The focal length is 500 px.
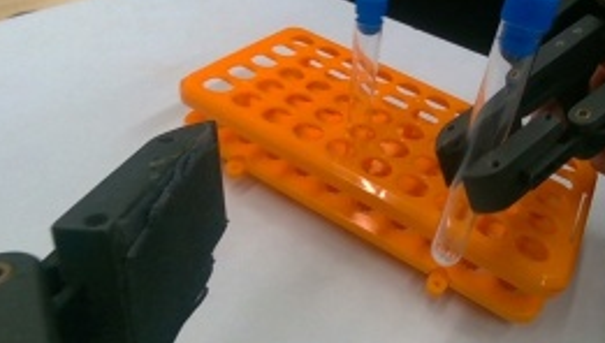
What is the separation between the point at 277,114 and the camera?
0.985ft

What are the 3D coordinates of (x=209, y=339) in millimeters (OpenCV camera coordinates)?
(-41, 76, 241)

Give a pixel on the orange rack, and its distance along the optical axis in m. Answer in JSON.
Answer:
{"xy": [344, 135], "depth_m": 0.288}

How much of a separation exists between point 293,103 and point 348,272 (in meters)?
0.108

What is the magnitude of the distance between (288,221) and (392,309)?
0.079 meters

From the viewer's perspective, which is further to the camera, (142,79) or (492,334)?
(142,79)

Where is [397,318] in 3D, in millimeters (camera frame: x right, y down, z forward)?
(49, 75, 257)

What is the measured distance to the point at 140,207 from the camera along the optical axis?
0.073 metres

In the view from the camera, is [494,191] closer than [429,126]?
Yes

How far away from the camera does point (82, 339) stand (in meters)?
0.072

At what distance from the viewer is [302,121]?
11.55 inches

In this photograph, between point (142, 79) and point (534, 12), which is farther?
point (142, 79)

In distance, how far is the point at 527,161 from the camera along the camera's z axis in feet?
0.530

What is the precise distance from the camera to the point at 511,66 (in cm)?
14.9

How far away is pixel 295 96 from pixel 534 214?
157mm

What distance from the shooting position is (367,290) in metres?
0.268

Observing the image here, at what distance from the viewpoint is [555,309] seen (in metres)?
0.269

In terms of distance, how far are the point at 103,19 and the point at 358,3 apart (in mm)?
295
